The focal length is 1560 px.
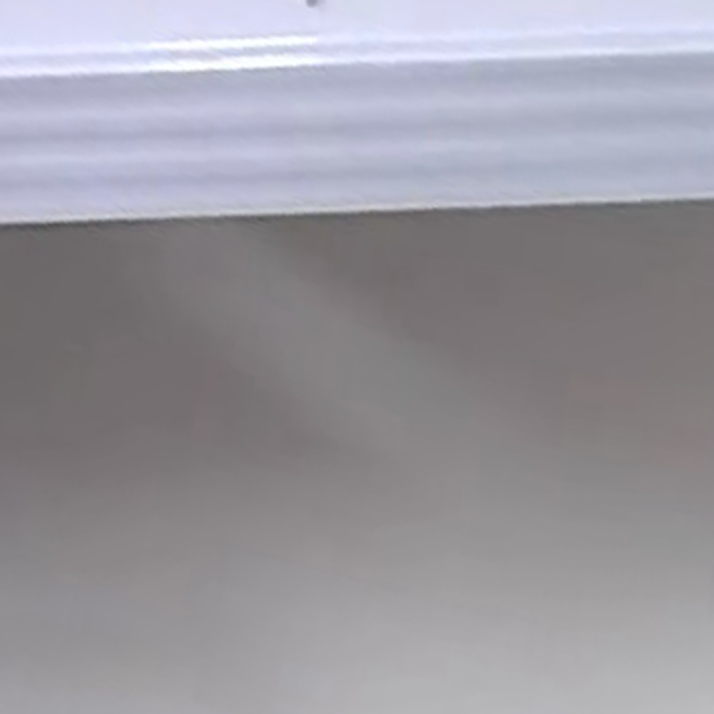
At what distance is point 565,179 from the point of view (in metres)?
0.466

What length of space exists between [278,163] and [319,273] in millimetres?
538

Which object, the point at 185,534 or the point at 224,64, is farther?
the point at 185,534

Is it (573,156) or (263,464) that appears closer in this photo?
(573,156)

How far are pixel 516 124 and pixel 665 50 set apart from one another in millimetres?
47

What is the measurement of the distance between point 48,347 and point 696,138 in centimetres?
68.2

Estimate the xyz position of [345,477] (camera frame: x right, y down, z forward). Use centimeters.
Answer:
(-0.8, 8.6, 112.3)

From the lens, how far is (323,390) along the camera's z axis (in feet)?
3.496

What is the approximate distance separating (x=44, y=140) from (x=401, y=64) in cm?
10.8

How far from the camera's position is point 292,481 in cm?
113.1

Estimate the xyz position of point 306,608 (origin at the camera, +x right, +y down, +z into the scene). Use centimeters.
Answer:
(-3.8, 18.9, 118.4)

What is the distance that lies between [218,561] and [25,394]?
198 mm

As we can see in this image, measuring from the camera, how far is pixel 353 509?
1144 millimetres

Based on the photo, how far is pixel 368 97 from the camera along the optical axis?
451 millimetres

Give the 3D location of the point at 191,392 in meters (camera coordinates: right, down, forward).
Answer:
(-0.115, 0.025, 1.079)

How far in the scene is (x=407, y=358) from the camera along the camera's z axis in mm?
1049

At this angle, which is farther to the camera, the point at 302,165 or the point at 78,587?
the point at 78,587

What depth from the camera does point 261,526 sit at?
3.785 ft

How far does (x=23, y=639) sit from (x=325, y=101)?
32.66 inches

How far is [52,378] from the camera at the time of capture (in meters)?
1.080

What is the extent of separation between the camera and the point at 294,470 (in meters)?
1.124
